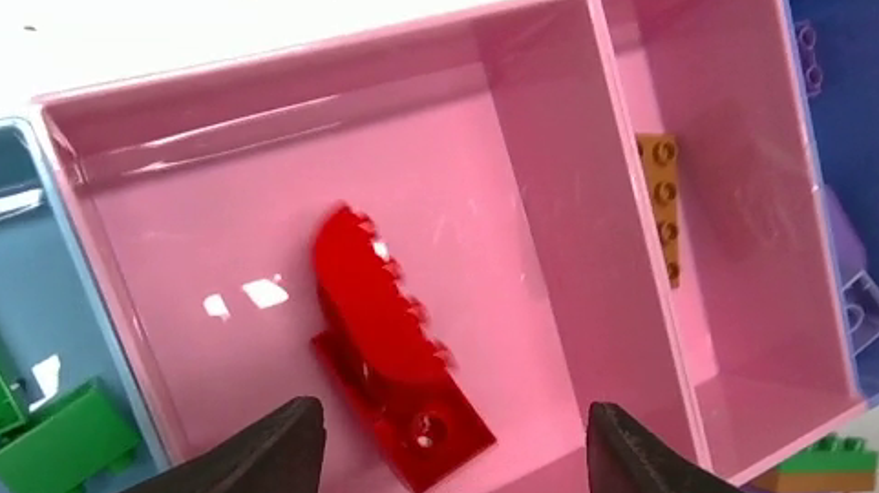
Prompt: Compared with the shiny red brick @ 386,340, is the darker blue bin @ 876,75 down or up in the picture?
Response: Up.

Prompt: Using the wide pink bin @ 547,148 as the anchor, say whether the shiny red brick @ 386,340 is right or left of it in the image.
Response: Left.

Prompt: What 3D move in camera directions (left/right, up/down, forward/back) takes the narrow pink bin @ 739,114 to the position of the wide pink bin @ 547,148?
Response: Left: 0.073 metres, down: 0.017 metres and back: 0.016 metres.

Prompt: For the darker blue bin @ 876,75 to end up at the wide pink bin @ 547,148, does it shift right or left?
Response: Left.

